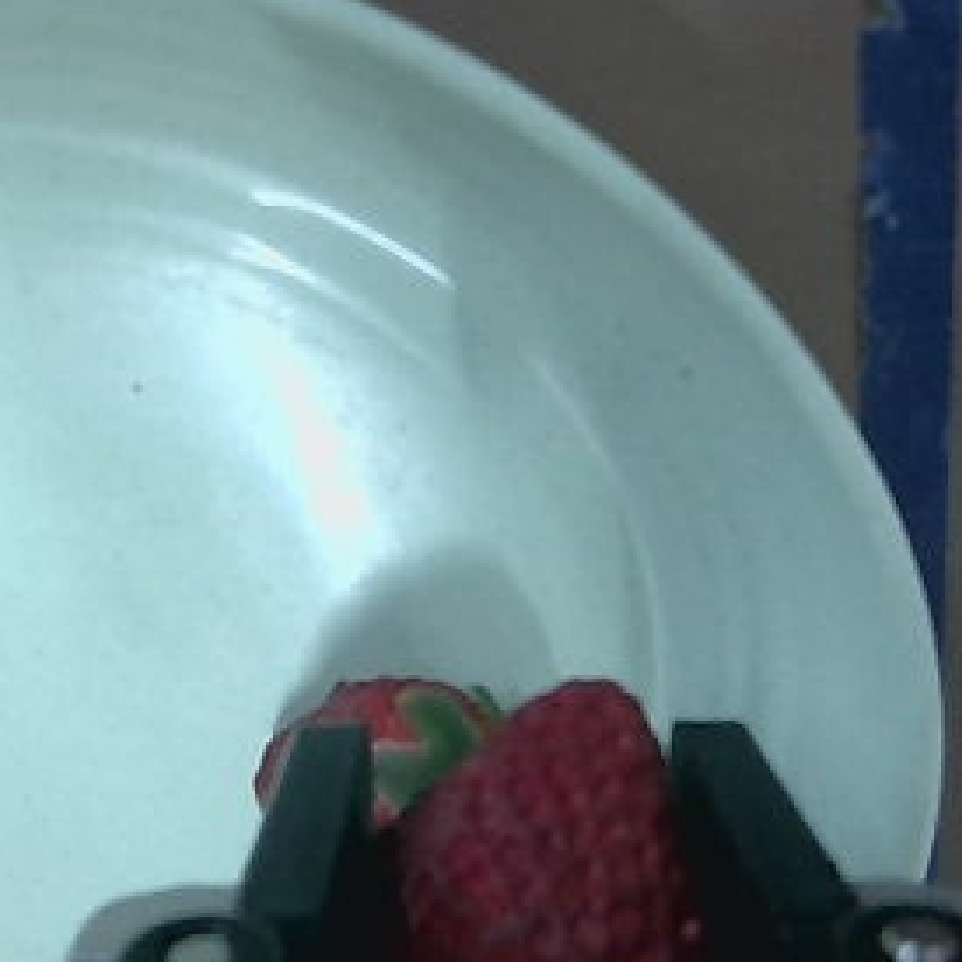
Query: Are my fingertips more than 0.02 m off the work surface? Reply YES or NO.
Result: YES
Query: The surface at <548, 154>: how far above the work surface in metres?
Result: 0.016 m
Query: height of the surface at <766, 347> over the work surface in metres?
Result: 0.017 m
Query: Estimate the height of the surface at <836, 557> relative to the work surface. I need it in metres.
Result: 0.016 m
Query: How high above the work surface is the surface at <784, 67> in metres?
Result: 0.000 m
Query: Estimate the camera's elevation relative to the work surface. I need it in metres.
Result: 0.159 m
